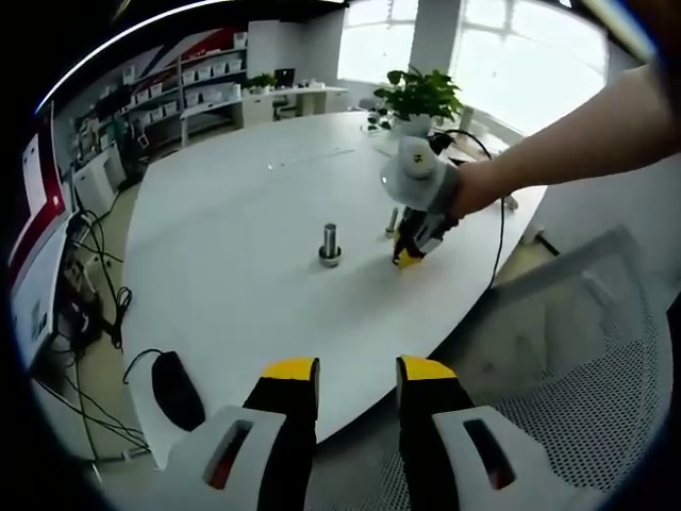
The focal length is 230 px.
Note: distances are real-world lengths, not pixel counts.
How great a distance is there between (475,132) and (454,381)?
5.630 feet

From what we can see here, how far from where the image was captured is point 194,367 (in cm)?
21.5

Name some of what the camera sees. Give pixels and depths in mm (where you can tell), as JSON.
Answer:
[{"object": "mesh chair", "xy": [575, 426]}, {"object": "potted plant", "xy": [420, 96], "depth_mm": 771}, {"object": "black mouse", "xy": [175, 388]}, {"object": "cable", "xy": [502, 227]}, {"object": "stud", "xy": [331, 243], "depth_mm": 325}]

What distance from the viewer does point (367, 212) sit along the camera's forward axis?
0.46 meters

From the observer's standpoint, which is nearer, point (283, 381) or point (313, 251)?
point (283, 381)

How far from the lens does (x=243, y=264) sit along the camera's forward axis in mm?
338

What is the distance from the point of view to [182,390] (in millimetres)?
180

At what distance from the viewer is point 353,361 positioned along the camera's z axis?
0.838 ft

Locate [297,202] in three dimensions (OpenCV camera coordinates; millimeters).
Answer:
(-121, -121, 464)

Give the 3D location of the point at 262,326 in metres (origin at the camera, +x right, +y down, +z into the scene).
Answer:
(-0.122, 0.089, 0.273)

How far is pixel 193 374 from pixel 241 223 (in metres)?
0.30

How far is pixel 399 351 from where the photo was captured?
0.27 meters

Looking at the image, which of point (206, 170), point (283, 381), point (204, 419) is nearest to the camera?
point (283, 381)

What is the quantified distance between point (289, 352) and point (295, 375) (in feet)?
0.62

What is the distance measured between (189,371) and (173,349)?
4.5 cm

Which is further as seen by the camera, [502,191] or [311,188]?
[311,188]

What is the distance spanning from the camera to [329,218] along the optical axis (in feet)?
1.42

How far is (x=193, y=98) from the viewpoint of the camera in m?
3.10
